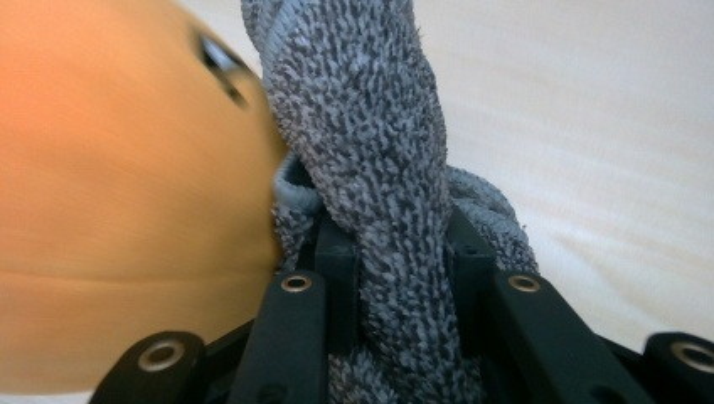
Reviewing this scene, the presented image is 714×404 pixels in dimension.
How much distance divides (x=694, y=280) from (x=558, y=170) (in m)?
0.072

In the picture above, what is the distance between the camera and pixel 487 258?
76 millimetres

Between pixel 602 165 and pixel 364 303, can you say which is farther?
pixel 602 165

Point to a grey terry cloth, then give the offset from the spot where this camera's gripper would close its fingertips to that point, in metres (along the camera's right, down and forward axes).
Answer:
[379,127], offset (-0.004, -0.022, -0.035)

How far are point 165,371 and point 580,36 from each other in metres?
0.258

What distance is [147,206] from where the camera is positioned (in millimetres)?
87

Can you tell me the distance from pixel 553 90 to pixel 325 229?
173 mm

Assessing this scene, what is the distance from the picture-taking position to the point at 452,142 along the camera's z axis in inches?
7.17

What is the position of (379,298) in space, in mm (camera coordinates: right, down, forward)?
(5, 20, 77)

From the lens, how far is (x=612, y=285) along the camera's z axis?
0.156m

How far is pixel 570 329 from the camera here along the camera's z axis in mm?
59

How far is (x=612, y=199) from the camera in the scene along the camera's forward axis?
0.172 m

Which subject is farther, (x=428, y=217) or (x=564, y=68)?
(x=564, y=68)

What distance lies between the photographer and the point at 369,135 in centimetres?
7.7

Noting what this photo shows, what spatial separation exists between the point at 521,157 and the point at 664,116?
0.086 meters

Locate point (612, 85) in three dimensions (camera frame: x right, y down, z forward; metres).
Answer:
(0.141, -0.064, 0.200)

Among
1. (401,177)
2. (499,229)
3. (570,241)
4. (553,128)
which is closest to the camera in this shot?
(401,177)

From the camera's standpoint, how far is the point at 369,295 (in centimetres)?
7.7
